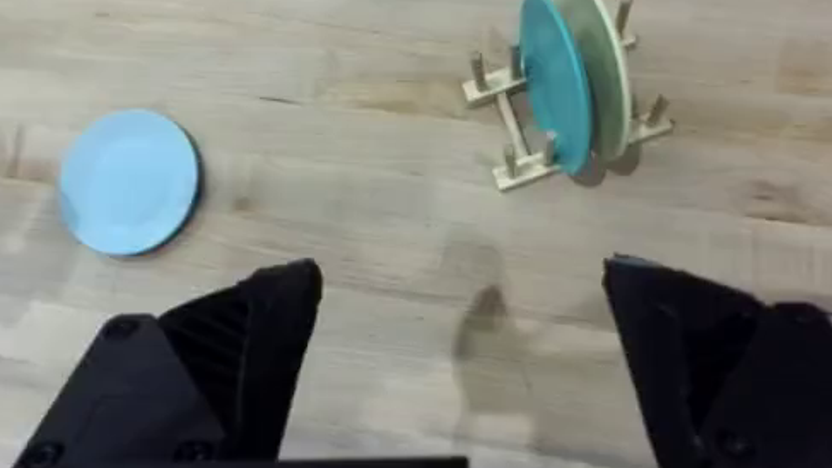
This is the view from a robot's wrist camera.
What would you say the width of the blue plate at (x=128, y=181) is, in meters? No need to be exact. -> 0.12
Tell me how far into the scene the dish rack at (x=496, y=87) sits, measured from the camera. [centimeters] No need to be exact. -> 45
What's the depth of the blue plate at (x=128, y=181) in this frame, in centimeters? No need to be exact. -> 49
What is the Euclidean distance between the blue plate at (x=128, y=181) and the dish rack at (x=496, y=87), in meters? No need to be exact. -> 0.29
